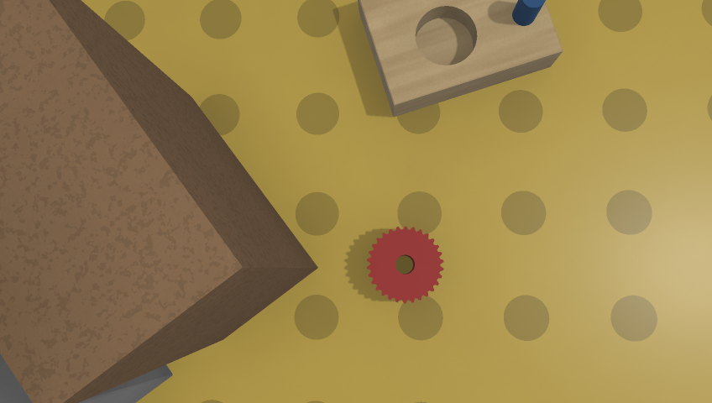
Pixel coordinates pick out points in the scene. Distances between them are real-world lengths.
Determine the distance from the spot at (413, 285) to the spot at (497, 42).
Roughly 12 cm

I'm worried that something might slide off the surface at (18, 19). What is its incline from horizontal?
Roughly 0 deg

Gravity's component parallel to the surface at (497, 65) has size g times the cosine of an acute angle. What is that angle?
Roughly 90 deg

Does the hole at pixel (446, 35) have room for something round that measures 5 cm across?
No

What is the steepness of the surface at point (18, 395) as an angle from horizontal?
Roughly 80 deg

